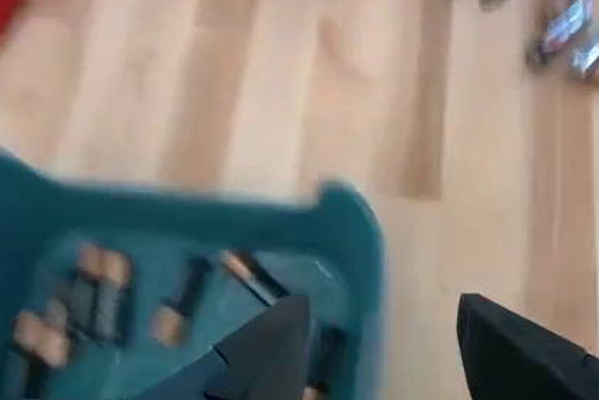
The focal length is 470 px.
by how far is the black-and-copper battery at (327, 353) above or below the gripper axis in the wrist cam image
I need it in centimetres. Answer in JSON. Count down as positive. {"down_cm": 8.0}
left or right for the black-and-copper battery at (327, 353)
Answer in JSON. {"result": "left"}
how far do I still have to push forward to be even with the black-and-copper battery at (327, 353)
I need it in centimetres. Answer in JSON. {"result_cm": 10.5}
